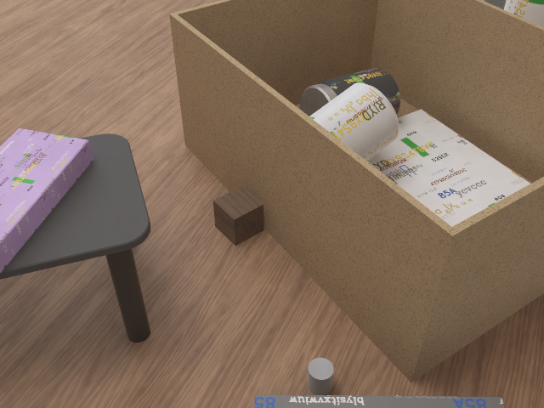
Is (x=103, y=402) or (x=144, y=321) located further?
(x=144, y=321)

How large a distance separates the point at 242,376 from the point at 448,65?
0.45 m

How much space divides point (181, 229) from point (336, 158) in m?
0.23

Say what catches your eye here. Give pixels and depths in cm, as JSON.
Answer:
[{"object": "block", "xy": [238, 215], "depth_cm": 58.9}, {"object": "cap", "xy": [320, 376], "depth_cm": 47.0}]

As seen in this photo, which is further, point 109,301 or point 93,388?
point 109,301

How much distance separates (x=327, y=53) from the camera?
30.77 inches

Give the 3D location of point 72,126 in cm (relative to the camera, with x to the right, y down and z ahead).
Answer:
(-25.8, -10.1, 77.1)

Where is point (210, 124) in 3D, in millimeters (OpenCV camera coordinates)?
(-67, -86, 646)

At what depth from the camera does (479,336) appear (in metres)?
0.53

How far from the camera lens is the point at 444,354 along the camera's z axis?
49.9cm

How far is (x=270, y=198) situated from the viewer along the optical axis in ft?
1.93

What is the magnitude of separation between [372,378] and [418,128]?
1.135 ft

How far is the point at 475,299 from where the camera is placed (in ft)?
1.53

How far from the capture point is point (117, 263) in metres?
0.45

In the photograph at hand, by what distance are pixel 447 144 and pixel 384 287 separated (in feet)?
0.97

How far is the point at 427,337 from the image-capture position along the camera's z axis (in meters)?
0.45

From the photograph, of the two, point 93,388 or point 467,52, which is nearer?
point 93,388

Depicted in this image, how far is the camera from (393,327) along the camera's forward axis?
19.00 inches
